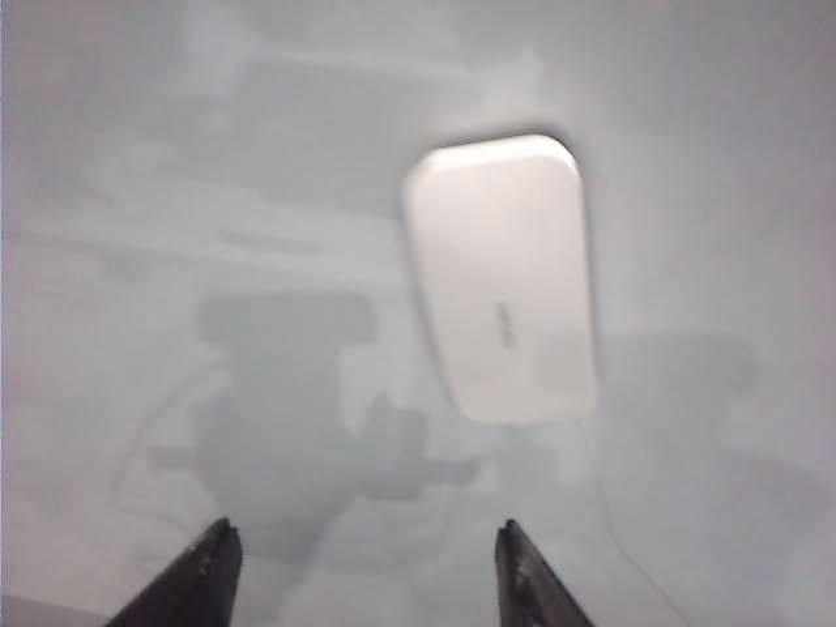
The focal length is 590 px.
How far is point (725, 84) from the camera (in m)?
0.203
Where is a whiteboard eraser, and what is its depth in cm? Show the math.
Position in the image: (502, 281)
Edges: (422, 292), (588, 272)
Span in pixels = √((588 - 422)² + (292 - 272)²) = 167 px
True span ≈ 6.5 cm
Distance = focal length × true span / span in pixels = 590 × 6.5 / 167 = 23.0 cm
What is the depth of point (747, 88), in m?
0.203
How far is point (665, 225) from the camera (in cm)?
23.2
